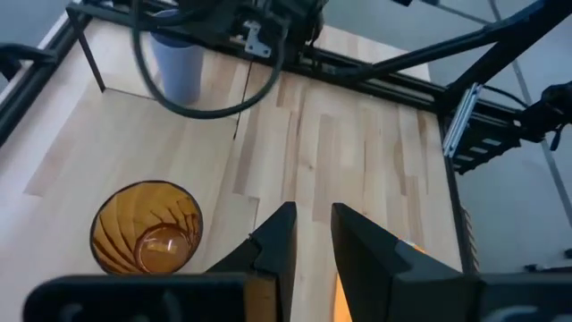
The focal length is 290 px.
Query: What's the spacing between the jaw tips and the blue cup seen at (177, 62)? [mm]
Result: 383
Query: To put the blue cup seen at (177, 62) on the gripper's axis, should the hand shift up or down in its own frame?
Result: up
